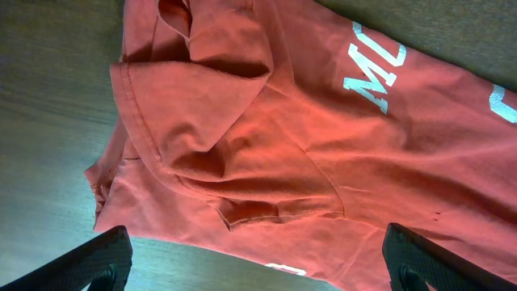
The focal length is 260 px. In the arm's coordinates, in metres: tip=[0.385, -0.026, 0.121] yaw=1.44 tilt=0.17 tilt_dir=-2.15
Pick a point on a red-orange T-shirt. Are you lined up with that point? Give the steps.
Red-orange T-shirt: at (304, 136)
Where the gripper would land: (282, 128)
Offset right in the picture ≈ 0.018 m
Offset up in the picture ≈ -0.006 m
Picture right, in the arm's axes = (cos(yaw), sin(yaw)) = (cos(1.44), sin(1.44)) = (0.130, 0.991)
Picture up, in the arm's axes = (-sin(yaw), cos(yaw)) = (-0.991, 0.130)
Move = offset right × picture right + offset up × picture up = 0.018 × (0.130, 0.991) + (-0.006) × (-0.991, 0.130) = (0.008, 0.017) m
New position = tip + move = (0.385, -0.026) + (0.008, 0.017) = (0.393, -0.009) m
Length of the move = √(0.008² + 0.017²) = 0.019 m
Lined up (within 0.02 m)? 0.019 < 0.02, so yes
